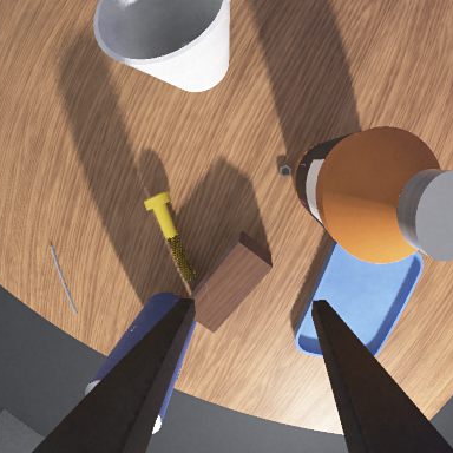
### For alignment with the tray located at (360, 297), what lateral step should the arm take? Give it in centimetres.
right 9.9

### What's the z-distance of the bottle from the camera? Give it in centimetres. Just the number.
10.2

### By how much should the gripper move forward to bring its tips level with the tray? Give it in centimetres. Just the number.
11.5

### What is the Euclidean distance from the gripper fingertips to the cup? Give it in centimetres. Just the number.
20.9

### Fingertips to the driver bit: how far? Give it in centimetres. Just the number.
24.5

### Along the direction of approach, how far does the block lie ahead of the tips? Give it in centimetres. Just the number.
8.1

